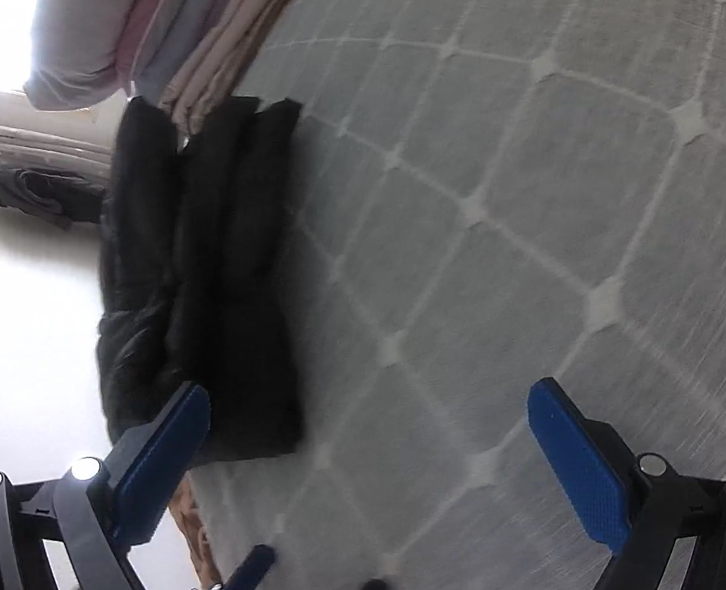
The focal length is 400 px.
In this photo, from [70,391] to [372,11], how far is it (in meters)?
1.748

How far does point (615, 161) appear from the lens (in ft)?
0.369

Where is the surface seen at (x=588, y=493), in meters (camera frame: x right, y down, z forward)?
(0.052, 0.047, 0.072)

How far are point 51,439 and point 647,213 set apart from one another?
5.765ft

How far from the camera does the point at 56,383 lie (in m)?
1.258

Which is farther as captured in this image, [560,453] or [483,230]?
[483,230]

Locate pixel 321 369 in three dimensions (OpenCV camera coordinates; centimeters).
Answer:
(-2.4, 4.3, 22.5)

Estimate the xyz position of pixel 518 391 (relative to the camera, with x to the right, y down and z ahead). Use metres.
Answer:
(0.056, 0.035, 0.131)

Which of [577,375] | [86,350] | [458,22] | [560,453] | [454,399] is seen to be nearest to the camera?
[560,453]

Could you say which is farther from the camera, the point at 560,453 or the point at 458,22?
the point at 458,22

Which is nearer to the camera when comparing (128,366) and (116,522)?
(116,522)

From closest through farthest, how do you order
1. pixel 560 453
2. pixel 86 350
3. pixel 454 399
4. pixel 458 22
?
pixel 560 453 → pixel 454 399 → pixel 458 22 → pixel 86 350

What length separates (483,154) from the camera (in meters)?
0.161

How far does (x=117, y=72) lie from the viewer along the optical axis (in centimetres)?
52.3

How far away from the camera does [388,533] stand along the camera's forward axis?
0.160m

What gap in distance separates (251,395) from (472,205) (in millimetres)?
156

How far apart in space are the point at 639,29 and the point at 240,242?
245mm

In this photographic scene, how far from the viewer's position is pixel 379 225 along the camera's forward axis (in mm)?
210

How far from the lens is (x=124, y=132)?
0.271 metres

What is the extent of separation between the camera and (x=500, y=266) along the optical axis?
0.147m

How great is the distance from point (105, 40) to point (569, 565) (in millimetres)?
793

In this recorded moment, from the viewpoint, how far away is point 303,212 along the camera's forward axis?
28.3 cm

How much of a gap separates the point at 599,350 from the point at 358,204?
16.0cm
